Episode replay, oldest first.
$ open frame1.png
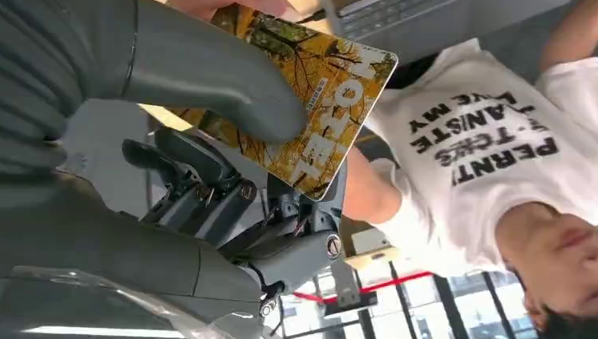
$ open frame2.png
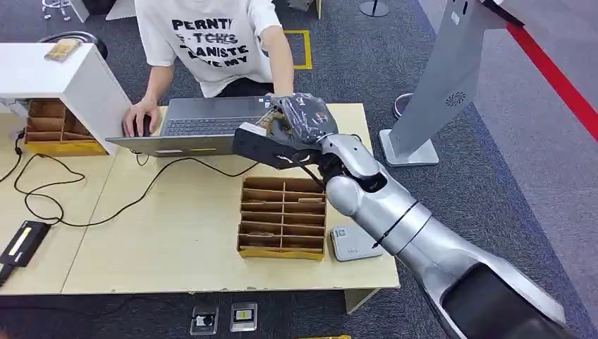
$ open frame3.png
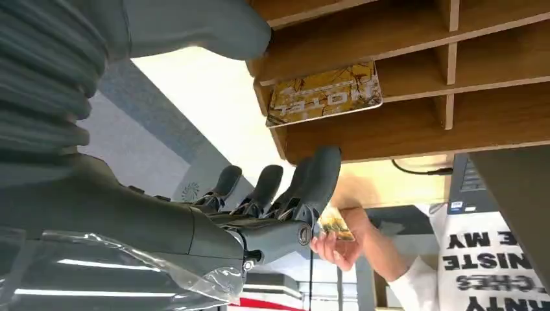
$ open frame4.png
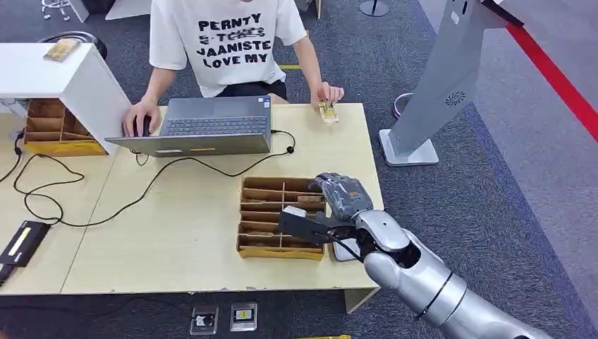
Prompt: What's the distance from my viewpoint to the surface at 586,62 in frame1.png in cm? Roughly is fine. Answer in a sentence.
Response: The camera sees the surface at 586,62 in frame1.png at a depth of 61 cm.

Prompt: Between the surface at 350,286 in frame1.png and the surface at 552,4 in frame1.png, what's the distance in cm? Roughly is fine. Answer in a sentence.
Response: Going straight from the surface at 350,286 in frame1.png to the surface at 552,4 in frame1.png covers 277 cm.

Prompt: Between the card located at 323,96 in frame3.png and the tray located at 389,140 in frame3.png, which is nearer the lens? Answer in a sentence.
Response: Looking at the tray located at 389,140 in frame3.png and the card located at 323,96 in frame3.png, the camera sits closer to the card.

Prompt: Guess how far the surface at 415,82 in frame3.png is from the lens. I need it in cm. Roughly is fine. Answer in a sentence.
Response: The surface at 415,82 in frame3.png has a depth from the camera of 16 cm.

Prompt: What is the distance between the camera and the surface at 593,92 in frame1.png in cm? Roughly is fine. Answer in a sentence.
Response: Looking through the camera, the surface at 593,92 in frame1.png is about 60 cm away.

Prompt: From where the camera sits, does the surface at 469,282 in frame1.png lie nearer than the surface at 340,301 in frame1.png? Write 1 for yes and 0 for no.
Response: 0

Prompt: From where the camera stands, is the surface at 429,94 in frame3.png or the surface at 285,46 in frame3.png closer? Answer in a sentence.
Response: Looking at the surface at 429,94 in frame3.png and the surface at 285,46 in frame3.png, the camera sits closer to the surface at 429,94 in frame3.png.

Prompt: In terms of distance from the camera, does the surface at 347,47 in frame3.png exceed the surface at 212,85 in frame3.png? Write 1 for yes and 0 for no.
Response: 0

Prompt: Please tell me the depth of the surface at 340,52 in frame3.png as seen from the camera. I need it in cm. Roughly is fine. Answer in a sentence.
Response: Along the camera's viewing axis, the surface at 340,52 in frame3.png is 16 cm out.

